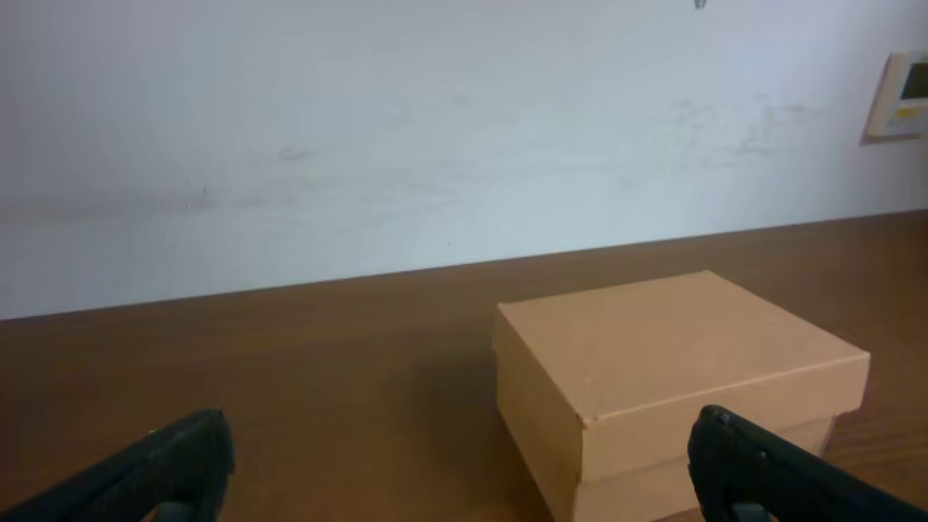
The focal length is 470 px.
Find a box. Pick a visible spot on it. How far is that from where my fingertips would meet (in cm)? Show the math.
Where the fingertips would meet: pixel (460, 429), depth ≈ 9.5 cm
Box: pixel (619, 355), depth ≈ 29.6 cm
Forward = object depth - fingertip depth = 29.6 - 9.5 = 20.1 cm
Right of the fingertips ≈ 9.8 cm
Down from the fingertips ≈ 2.5 cm
Total distance = sqrt(forward^2 + right^2 + down^2) = sqrt(20.1^2 + 9.8^2 + 2.5^2) = 22.5 cm
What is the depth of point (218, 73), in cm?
51.7
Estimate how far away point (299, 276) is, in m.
0.63
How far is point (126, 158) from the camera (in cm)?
52.8
